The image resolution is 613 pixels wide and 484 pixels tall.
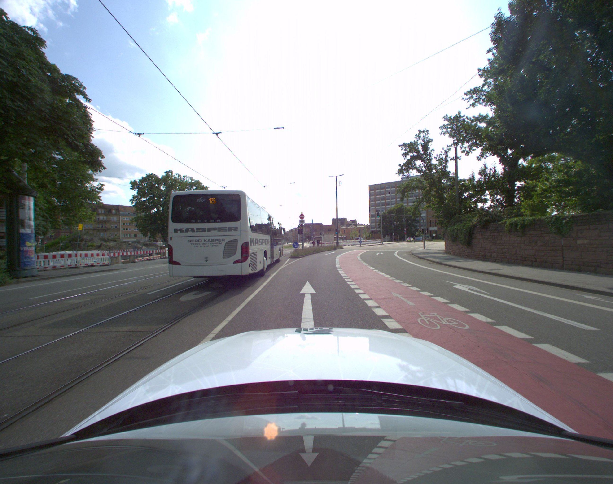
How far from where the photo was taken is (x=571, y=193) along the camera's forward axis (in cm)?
1149

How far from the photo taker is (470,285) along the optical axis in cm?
781

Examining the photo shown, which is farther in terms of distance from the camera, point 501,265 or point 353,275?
point 501,265

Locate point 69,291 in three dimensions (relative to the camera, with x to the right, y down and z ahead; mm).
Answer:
(-7942, 1662, 7538)

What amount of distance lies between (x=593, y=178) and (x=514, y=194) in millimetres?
16791

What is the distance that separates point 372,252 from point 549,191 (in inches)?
714

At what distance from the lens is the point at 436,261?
16.4m

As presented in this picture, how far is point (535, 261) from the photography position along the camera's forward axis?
1155 centimetres

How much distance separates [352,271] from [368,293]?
5.12 m

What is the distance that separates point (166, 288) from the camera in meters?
7.76

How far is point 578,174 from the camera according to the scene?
11.0 meters

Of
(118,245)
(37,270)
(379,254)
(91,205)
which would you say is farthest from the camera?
(118,245)

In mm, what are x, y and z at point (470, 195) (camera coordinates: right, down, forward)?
(20770, -5805, 29821)

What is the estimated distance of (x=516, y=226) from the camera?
12493 mm

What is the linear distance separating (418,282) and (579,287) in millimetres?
4571

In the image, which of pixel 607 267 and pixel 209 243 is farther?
pixel 607 267

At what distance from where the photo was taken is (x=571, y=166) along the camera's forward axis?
40.4 feet

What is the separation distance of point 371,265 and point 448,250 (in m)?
12.9

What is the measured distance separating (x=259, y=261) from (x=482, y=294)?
23.9 ft

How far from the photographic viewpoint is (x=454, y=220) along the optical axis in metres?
22.3

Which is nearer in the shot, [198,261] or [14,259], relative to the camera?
[198,261]

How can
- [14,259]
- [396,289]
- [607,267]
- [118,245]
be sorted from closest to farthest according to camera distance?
[396,289] → [607,267] → [14,259] → [118,245]

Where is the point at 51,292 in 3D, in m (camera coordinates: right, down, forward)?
(-8.60, 1.70, 7.60)
